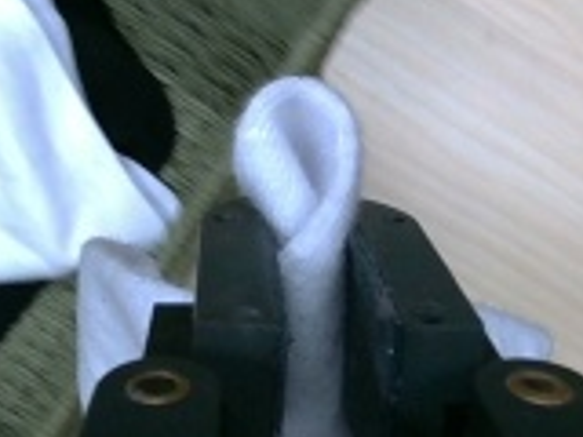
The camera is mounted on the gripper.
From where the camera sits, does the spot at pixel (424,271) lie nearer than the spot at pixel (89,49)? yes
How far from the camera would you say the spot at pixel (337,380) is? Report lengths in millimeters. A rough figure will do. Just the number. 108
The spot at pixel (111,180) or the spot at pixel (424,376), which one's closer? spot at pixel (424,376)
